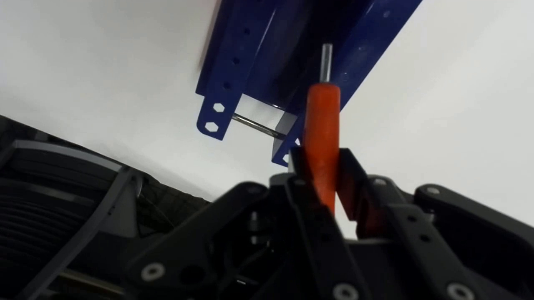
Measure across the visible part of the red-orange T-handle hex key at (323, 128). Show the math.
Physical span ≈ 1.8 cm
Opposite edges: (304, 128), (338, 129)
Apparent span = √((338 − 304)² + (129 − 128)²) = 34 px
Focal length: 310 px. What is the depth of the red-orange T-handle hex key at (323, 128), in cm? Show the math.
Depth = focal length × physical span ÷ apparent span = 310 × 1.8 ÷ 34 = 16.4 cm
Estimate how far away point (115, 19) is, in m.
0.27
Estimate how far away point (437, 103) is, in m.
0.29
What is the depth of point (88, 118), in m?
0.35
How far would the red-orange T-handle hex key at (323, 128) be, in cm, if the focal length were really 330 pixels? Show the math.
Depth = focal length × physical span ÷ apparent span = 330 × 1.8 ÷ 34 = 17.5 cm
